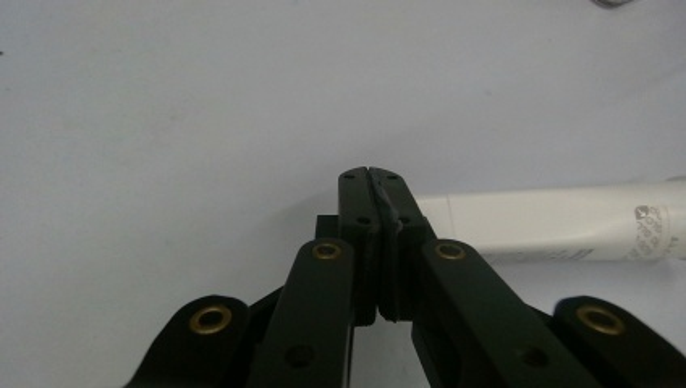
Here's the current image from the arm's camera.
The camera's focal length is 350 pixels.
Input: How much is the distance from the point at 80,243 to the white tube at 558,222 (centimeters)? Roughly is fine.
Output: Roughly 16 cm
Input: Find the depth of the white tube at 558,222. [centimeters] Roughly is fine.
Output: Roughly 10 cm
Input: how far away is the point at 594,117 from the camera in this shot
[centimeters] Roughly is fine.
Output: Roughly 15 cm
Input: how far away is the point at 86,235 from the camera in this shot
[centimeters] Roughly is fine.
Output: Roughly 13 cm
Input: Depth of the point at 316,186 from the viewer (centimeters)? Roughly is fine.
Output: Roughly 14 cm
